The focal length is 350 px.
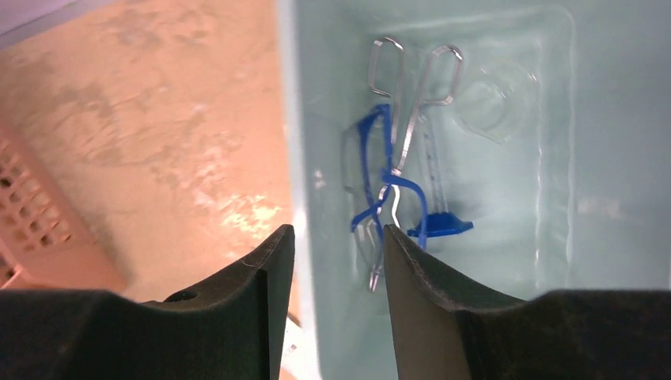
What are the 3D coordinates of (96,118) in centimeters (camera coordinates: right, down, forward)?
(-29.5, -9.3, 41.0)

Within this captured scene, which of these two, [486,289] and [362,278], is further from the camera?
[362,278]

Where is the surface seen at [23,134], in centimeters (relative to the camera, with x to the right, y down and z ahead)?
(-41.0, -7.9, 43.7)

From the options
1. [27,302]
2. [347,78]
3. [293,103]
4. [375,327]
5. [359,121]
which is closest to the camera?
[27,302]

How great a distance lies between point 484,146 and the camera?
0.319m

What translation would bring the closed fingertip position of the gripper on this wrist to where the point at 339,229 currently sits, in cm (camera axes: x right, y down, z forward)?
(0.0, 1.1, 11.4)

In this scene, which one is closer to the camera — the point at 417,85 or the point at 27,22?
the point at 417,85

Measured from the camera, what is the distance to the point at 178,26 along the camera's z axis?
37.1cm

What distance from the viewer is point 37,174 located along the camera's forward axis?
1.396 feet

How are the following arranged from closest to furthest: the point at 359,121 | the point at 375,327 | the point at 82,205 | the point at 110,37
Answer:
the point at 359,121 → the point at 375,327 → the point at 110,37 → the point at 82,205

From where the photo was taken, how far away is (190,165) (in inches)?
15.39

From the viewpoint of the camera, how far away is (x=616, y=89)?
0.284m

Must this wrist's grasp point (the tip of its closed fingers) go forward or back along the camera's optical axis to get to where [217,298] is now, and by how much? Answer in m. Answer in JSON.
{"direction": "back", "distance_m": 0.078}

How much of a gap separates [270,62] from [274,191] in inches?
5.33

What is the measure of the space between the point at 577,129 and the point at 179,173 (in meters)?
0.404

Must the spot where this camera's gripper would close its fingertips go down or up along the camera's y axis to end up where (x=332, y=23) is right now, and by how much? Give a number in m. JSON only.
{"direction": "up", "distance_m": 0.134}

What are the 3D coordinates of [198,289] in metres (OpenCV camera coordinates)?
(-0.034, 0.022, 0.080)

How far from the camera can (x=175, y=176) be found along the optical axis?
1.301 feet

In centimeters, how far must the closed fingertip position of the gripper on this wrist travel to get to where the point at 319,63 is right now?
12.8

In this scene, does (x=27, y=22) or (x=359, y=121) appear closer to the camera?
(x=359, y=121)

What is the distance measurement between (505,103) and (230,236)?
0.315m

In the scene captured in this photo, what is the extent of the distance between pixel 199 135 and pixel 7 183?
0.246 meters

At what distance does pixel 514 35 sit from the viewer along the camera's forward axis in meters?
0.297

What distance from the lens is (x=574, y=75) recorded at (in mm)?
284

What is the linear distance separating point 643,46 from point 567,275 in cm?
20.3

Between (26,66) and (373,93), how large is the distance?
1.429 feet

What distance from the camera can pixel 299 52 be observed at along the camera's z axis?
0.203 metres
